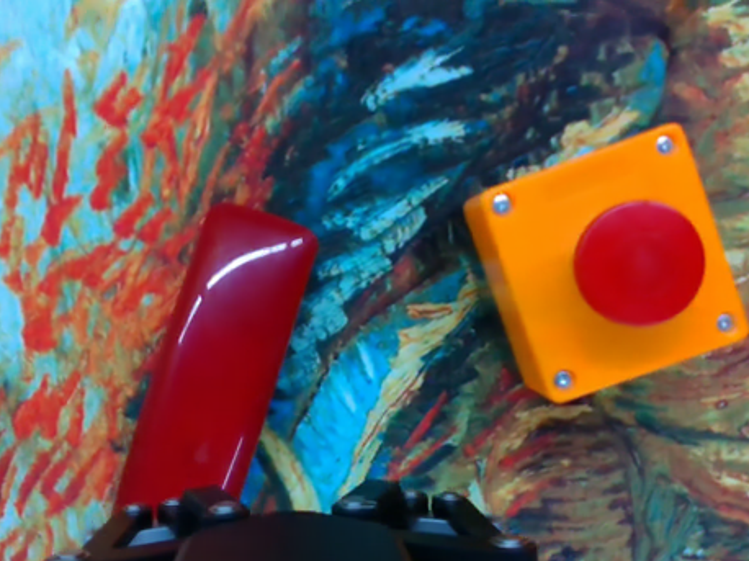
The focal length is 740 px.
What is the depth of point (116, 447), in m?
0.331
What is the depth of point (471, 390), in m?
0.324
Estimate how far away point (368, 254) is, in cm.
32.2
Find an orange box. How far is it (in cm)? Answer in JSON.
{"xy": [596, 219], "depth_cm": 23.5}
